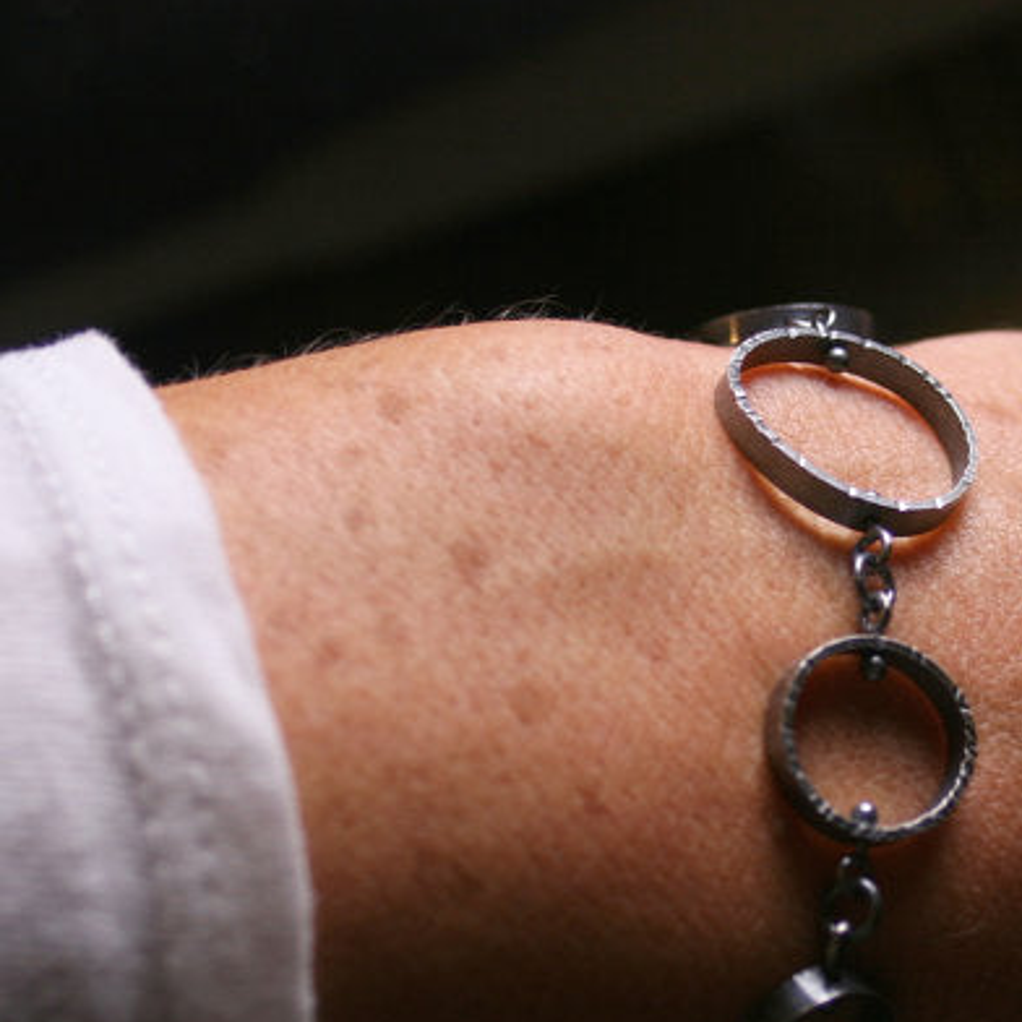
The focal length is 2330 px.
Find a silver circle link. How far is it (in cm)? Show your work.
Pixel: (817, 478)
Endpoints: (728, 366), (968, 488)
Apparent size = sqrt((968 - 728)^2 + (488 - 366)^2) = 269 px
Actual size: about 2.0 cm
Depth = focal length * actual size / apparent size = 2330 * 2.0 / 269 = 17.3 cm
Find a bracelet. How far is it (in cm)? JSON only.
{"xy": [830, 992], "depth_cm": 16.2}
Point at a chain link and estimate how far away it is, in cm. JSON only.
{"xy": [848, 911], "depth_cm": 16.6}
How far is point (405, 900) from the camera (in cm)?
15.5
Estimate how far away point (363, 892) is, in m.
0.154
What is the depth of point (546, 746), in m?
0.159
